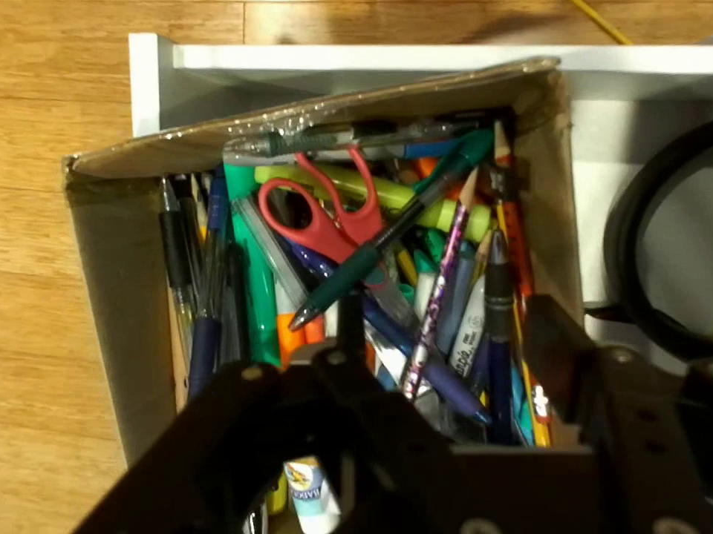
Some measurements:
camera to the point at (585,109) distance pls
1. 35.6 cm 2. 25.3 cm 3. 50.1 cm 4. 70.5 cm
1. 35.6 cm

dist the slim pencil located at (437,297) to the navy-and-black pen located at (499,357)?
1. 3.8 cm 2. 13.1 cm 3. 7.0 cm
1. 3.8 cm

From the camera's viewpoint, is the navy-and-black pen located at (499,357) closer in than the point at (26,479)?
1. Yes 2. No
1. Yes

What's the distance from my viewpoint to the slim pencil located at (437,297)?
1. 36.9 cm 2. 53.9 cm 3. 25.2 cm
3. 25.2 cm

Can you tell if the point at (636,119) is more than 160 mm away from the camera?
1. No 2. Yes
2. Yes

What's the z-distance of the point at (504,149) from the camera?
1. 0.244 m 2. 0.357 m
1. 0.244 m

